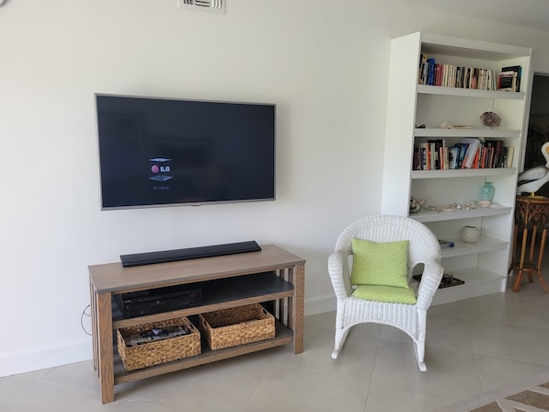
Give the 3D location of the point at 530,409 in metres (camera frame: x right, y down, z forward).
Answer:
(1.28, 1.02, 2.22)

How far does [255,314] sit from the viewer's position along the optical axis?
2883 millimetres

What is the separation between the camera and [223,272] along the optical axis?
8.10 ft

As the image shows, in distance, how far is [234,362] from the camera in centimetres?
268

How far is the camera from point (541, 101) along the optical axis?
20.1 ft

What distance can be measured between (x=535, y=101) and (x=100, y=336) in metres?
6.32

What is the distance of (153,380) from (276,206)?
1346 mm

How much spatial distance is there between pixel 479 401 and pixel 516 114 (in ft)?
8.30

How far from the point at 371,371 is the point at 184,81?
2043 mm

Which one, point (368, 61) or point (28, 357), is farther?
point (368, 61)

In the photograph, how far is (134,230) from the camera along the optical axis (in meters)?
2.72

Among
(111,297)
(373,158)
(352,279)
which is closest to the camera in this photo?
(111,297)

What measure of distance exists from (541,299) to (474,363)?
1.53 m

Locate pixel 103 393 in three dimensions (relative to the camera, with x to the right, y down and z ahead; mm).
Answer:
(-853, 934, 2256)

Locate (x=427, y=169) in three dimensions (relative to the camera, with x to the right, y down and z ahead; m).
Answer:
(1.17, -0.28, 3.44)

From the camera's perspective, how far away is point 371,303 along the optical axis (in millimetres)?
2665

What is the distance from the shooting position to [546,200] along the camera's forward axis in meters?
3.85

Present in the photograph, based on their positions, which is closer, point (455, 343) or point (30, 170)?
point (30, 170)

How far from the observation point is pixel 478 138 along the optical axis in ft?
12.3

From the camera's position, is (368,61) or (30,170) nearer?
(30,170)

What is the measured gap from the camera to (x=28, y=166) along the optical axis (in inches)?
94.9

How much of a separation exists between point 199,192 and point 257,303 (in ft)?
2.65

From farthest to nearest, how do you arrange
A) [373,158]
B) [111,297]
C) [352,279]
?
[373,158] → [352,279] → [111,297]
